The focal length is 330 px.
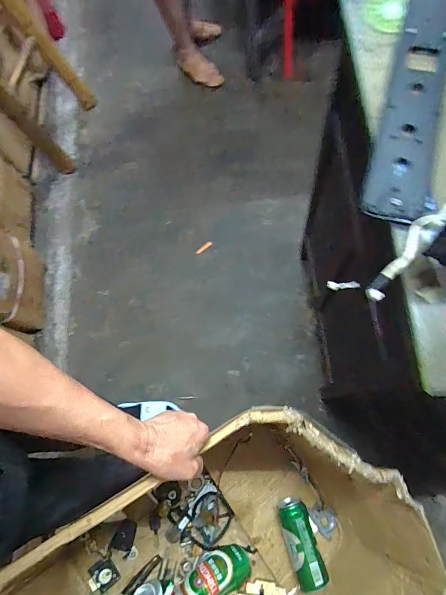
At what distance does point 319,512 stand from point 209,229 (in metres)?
1.12

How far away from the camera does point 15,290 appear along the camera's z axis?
1130mm

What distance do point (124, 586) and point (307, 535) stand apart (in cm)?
36.5

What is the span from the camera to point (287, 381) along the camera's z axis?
1163 millimetres

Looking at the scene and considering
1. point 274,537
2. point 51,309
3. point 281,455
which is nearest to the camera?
point 274,537

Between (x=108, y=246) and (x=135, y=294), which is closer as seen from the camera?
(x=135, y=294)

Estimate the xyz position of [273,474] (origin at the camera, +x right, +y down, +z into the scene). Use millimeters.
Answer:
(115, 405, 696)

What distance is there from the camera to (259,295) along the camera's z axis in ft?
4.15

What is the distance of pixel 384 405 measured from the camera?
1.16 meters

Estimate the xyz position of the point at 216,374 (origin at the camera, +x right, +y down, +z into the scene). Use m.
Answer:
(-0.019, 0.282, 1.156)

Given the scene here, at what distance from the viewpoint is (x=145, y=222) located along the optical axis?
1511 mm

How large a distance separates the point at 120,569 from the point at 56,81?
213.1 centimetres

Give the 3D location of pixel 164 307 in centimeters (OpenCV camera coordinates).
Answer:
(-22.3, 4.6, 129.7)

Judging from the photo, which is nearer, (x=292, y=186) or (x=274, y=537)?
(x=274, y=537)

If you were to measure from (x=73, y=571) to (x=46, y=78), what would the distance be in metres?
2.11

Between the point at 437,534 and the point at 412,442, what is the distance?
0.941 feet

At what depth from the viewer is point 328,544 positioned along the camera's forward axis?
653mm

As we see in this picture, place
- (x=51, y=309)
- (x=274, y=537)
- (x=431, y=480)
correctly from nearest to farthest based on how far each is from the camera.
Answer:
1. (x=274, y=537)
2. (x=431, y=480)
3. (x=51, y=309)

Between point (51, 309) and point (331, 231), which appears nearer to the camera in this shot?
point (331, 231)

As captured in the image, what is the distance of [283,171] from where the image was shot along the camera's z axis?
149.2 centimetres

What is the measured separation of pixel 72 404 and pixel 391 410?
119.0 cm

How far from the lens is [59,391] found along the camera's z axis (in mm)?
309

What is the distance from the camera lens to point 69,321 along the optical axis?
131.4 centimetres
